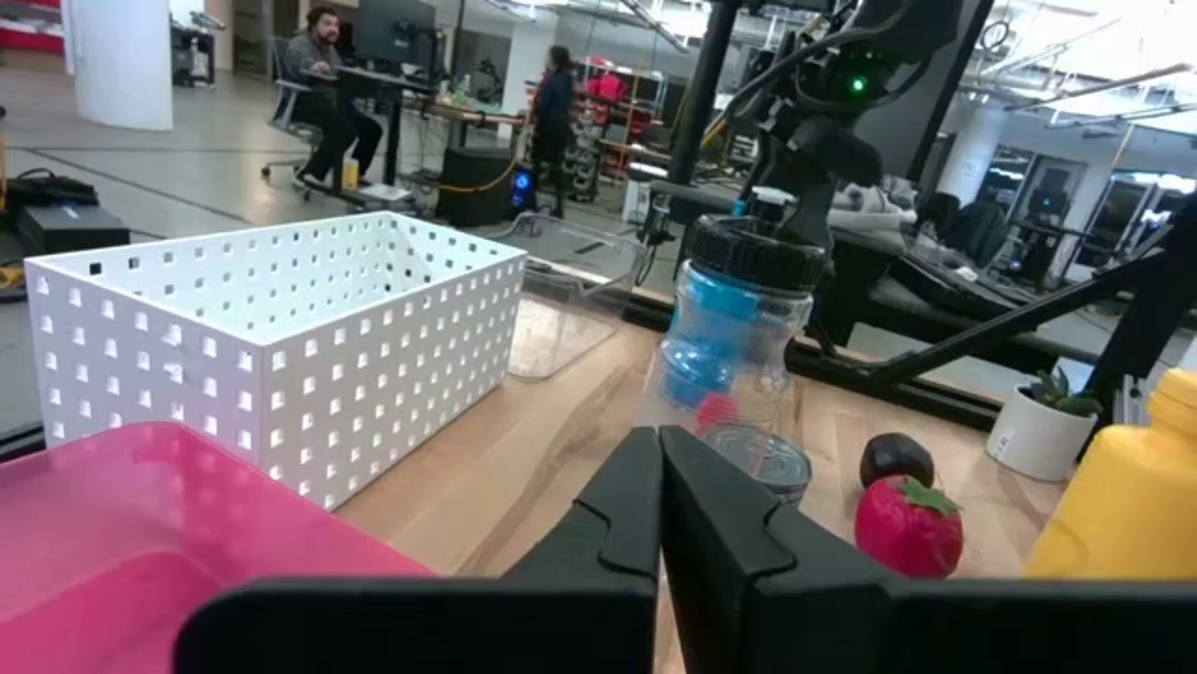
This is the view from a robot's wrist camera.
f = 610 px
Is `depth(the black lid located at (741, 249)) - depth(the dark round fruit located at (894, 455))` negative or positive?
negative
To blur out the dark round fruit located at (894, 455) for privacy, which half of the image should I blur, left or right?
right
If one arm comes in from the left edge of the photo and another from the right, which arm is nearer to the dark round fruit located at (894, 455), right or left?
right
